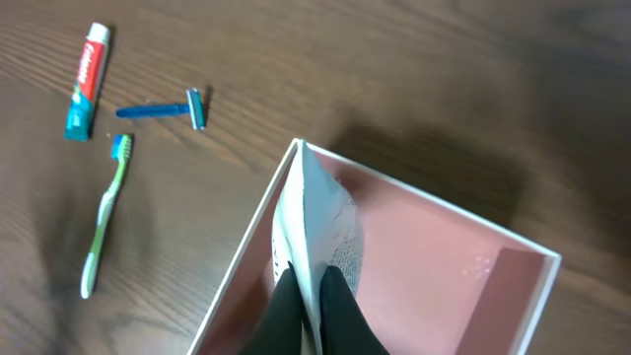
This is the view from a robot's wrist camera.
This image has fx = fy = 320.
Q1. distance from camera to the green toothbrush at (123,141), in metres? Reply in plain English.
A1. The green toothbrush at (123,141) is at a depth of 0.365m.

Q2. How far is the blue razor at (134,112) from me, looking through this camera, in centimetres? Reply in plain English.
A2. Relative to the camera, the blue razor at (134,112) sits at a depth of 37.4cm.

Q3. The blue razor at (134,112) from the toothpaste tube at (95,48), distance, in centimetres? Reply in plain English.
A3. The distance separating the blue razor at (134,112) and the toothpaste tube at (95,48) is roughly 9.6cm.

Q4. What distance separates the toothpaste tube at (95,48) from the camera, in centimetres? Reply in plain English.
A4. From where the picture was taken, the toothpaste tube at (95,48) is about 38.3cm away.

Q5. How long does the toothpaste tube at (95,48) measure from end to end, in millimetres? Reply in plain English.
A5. Tip to tip, the toothpaste tube at (95,48) measures about 145mm.

